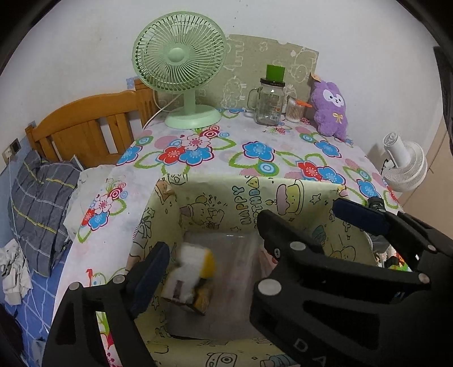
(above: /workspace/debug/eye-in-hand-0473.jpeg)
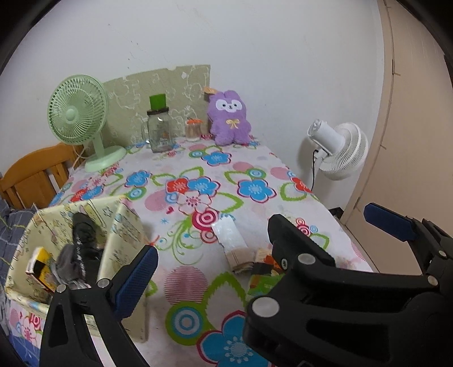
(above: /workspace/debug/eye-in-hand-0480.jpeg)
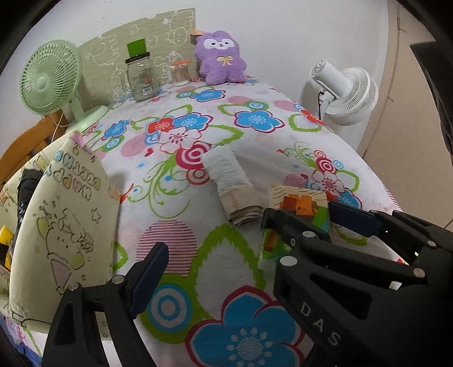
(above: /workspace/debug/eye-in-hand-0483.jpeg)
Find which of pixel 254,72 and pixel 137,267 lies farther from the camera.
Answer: Pixel 254,72 is deeper.
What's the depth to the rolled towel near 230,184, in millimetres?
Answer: Roughly 160 millimetres from the viewpoint.
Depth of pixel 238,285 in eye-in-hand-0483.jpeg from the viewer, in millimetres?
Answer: 117 millimetres, roughly.
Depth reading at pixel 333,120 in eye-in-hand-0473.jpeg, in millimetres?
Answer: I'd say 444 millimetres.
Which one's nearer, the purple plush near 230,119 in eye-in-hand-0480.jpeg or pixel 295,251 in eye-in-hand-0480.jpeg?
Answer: Pixel 295,251 in eye-in-hand-0480.jpeg, I think.
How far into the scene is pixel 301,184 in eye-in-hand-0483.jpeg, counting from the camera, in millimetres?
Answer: Close to 174 millimetres.
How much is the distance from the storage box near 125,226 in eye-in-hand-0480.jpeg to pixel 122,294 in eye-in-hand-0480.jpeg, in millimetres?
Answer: My estimate is 118 millimetres.
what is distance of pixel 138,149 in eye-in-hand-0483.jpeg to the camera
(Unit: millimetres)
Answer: 232 millimetres.
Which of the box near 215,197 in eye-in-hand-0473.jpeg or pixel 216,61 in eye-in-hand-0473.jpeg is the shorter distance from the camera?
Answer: The nearer one is the box near 215,197 in eye-in-hand-0473.jpeg.
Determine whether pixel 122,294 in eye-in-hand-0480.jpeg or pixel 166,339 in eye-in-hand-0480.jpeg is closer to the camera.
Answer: Pixel 122,294 in eye-in-hand-0480.jpeg is nearer the lens.
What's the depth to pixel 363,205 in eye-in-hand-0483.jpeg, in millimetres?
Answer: It's roughly 151 millimetres from the lens.
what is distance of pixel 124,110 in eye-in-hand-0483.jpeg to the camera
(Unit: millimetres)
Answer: 365 millimetres.
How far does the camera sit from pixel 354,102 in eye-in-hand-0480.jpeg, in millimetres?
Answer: Depth: 679 millimetres.
